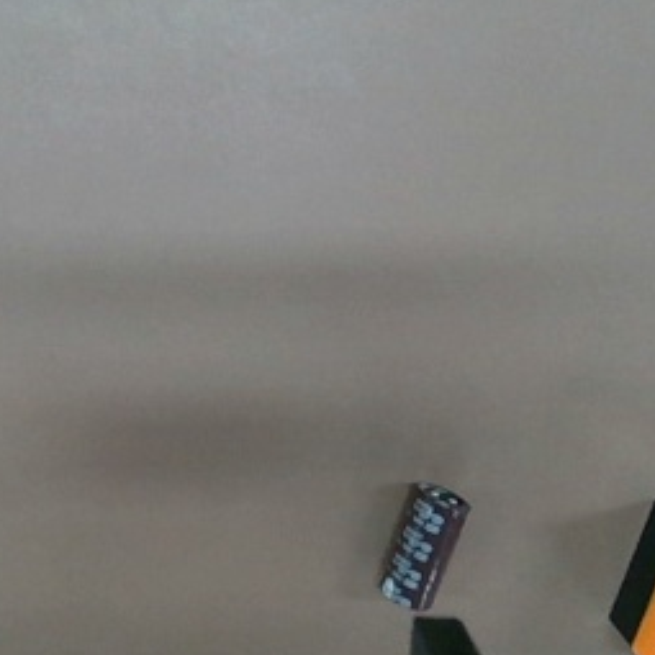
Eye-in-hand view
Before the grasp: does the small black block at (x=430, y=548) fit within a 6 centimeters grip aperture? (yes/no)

yes

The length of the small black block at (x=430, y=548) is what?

6.7 centimeters

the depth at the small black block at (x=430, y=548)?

51.8 centimeters

